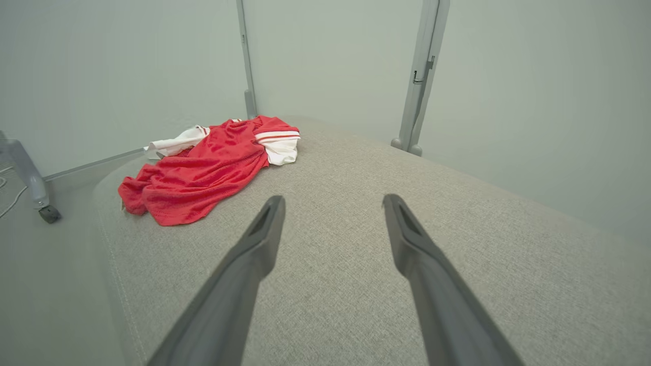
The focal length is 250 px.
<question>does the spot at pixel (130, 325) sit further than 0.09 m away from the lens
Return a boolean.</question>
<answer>True</answer>
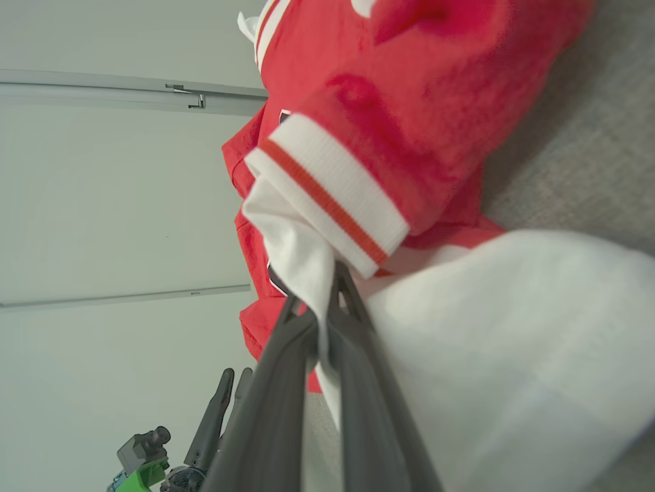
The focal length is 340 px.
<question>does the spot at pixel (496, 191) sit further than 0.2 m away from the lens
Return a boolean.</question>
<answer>False</answer>
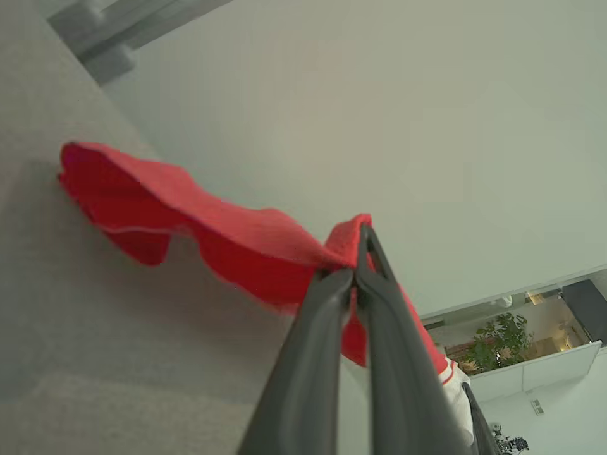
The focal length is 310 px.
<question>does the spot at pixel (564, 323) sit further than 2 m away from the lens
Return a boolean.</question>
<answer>True</answer>
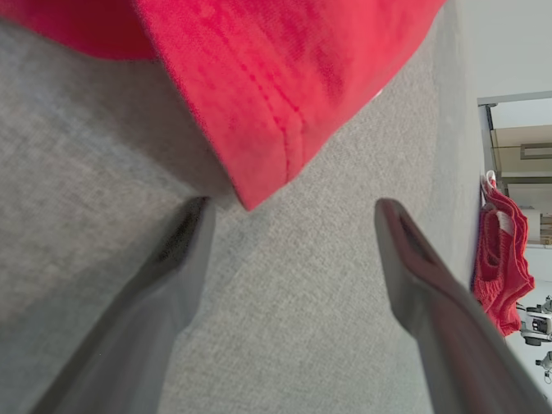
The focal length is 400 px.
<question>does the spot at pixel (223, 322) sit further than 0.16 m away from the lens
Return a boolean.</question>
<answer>False</answer>
